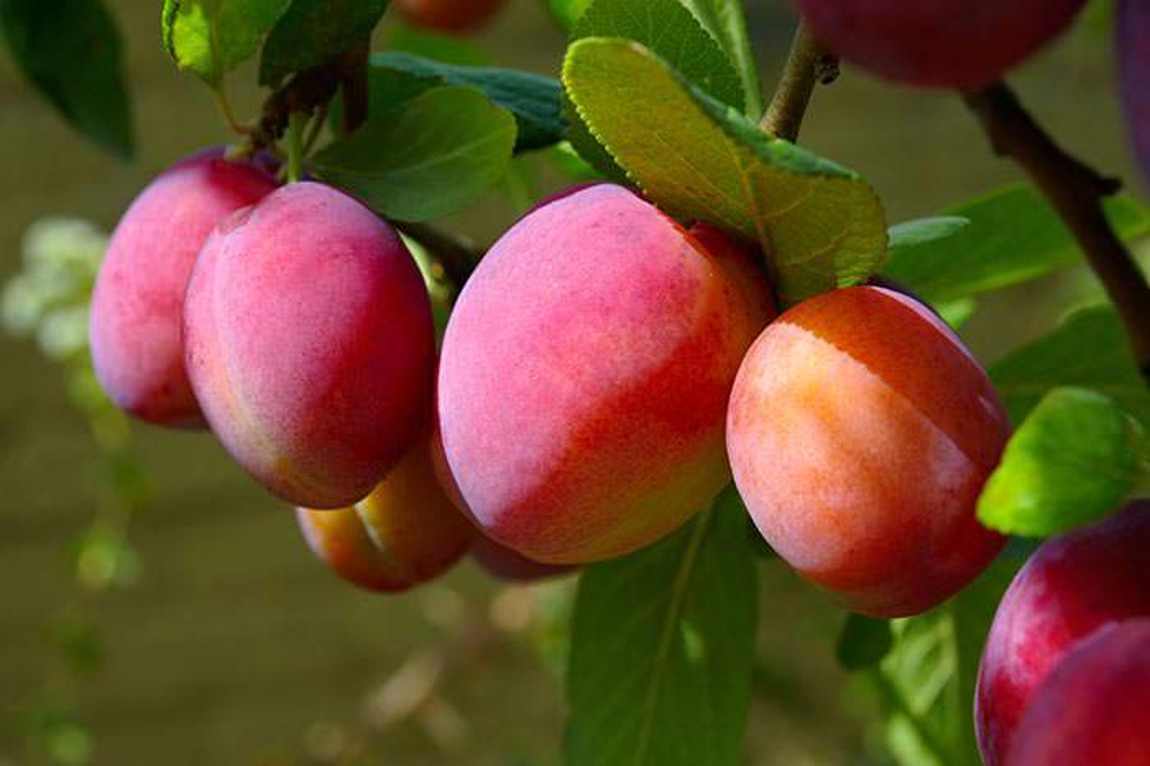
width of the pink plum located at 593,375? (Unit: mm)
~50 mm
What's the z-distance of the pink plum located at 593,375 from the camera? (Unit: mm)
~331 mm
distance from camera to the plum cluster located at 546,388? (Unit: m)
~0.334 m
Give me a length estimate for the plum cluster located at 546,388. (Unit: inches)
~4.9 in
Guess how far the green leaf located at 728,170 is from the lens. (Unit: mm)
~331 mm
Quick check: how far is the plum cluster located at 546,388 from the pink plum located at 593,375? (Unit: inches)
~0.3 in
